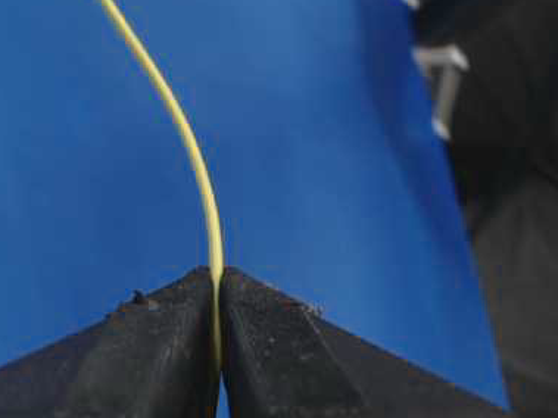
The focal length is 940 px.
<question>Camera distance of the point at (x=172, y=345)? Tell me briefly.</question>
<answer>0.10 m or so.</answer>
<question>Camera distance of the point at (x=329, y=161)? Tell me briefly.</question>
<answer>0.35 m or so.</answer>
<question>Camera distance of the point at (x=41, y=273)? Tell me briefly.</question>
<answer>0.30 m or so.</answer>
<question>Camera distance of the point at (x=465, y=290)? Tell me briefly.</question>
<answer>0.35 m or so.</answer>
